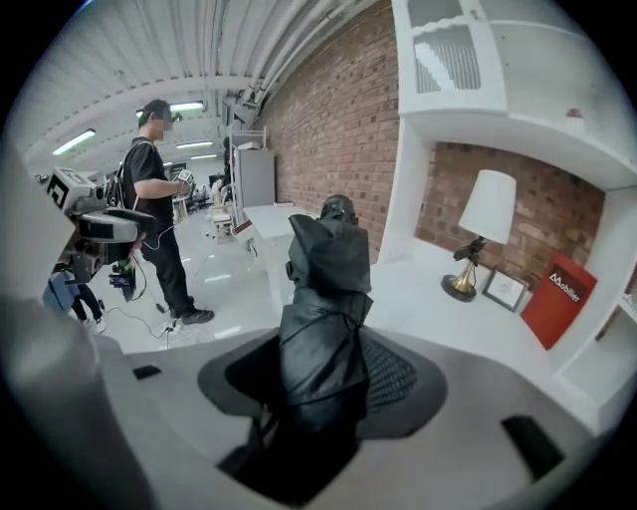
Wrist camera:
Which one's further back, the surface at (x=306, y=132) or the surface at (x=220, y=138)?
It would be the surface at (x=220, y=138).

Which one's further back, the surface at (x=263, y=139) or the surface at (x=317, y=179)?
It would be the surface at (x=263, y=139).

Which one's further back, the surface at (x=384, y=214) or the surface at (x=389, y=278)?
It would be the surface at (x=384, y=214).

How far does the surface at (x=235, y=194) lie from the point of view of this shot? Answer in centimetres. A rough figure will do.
That's 216 cm.

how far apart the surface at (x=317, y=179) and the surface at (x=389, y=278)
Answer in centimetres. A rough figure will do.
About 117 cm apart.

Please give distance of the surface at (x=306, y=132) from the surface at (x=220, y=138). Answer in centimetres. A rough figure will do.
It comes to 486 cm.

